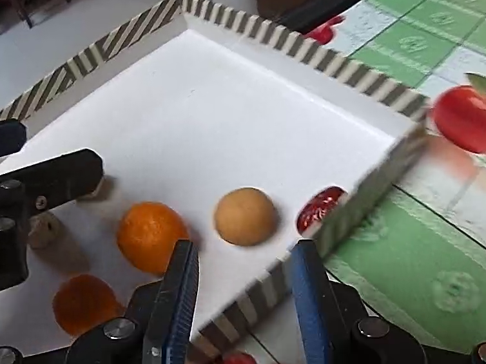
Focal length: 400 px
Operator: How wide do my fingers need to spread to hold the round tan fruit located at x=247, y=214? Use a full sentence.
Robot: The round tan fruit located at x=247, y=214 has a width of 1.1 inches.
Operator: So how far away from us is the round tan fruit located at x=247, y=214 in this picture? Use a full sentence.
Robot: The picture puts the round tan fruit located at x=247, y=214 at a depth of 6.9 inches.
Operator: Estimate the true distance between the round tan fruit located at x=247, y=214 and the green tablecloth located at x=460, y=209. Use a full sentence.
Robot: The distance separating the round tan fruit located at x=247, y=214 and the green tablecloth located at x=460, y=209 is roughly 4.3 inches.
